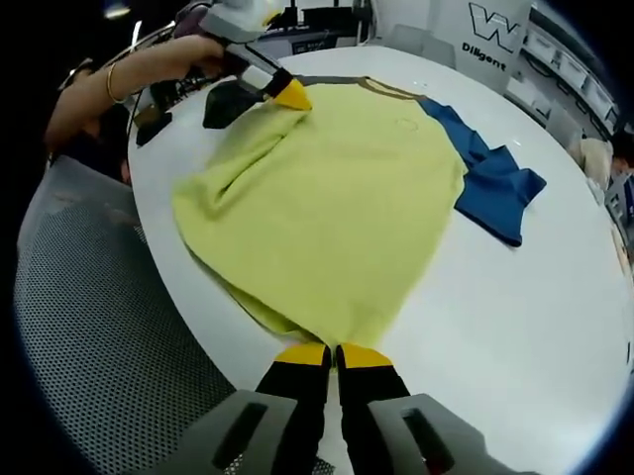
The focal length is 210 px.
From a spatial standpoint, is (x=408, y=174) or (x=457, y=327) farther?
(x=408, y=174)

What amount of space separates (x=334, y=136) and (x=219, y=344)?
233mm

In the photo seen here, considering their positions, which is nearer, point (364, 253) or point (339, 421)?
point (339, 421)

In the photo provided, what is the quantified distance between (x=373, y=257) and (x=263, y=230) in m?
0.087

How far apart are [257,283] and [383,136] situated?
0.692ft

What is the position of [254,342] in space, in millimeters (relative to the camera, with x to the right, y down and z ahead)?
(-50, 63, 123)

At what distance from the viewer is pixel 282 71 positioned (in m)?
0.171

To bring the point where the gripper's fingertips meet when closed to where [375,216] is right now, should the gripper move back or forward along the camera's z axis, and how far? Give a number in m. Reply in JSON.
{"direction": "forward", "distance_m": 0.036}

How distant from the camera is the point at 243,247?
5.98 inches

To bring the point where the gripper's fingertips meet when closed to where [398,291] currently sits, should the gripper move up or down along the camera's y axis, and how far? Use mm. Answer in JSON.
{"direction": "up", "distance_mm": 25}

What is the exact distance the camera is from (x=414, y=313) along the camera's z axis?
131 millimetres

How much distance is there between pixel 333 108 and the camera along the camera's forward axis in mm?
249

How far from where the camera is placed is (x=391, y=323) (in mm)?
127

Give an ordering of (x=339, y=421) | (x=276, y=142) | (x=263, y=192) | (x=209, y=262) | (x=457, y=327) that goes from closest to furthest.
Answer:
(x=339, y=421), (x=457, y=327), (x=209, y=262), (x=263, y=192), (x=276, y=142)

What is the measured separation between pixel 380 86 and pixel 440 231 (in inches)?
12.78

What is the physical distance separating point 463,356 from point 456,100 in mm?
499

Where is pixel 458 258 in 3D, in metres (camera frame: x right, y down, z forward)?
(0.106, 0.009, 0.148)

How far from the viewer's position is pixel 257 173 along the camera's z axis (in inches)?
7.37

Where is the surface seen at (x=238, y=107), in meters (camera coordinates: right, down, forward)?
(-0.143, -0.223, 0.252)

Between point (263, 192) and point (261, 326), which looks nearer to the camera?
point (261, 326)

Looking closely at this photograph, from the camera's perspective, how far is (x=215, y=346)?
12.0 centimetres

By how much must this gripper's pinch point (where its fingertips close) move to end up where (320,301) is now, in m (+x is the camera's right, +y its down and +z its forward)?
(-0.017, -0.020, 0.006)

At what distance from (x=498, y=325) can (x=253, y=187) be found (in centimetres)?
24.9

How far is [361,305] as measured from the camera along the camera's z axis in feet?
0.433

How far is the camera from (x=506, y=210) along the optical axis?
0.172 m

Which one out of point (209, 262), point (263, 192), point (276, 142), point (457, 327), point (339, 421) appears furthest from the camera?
point (276, 142)

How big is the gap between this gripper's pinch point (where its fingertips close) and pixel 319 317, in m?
0.020
